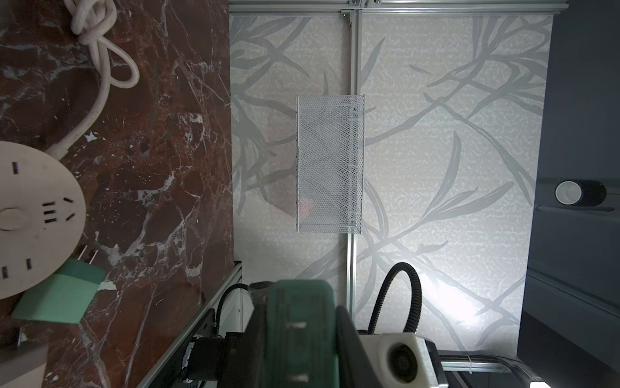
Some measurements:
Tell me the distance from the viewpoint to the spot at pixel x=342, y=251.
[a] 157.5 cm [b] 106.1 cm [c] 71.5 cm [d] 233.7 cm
c
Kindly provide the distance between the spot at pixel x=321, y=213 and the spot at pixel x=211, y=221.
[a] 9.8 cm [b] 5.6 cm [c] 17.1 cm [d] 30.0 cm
d
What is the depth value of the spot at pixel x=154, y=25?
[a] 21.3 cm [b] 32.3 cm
b
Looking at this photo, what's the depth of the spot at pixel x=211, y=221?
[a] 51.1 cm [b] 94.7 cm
a
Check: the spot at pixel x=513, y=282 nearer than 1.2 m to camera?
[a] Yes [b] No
a
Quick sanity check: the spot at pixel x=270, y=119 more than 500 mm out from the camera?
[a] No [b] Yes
b
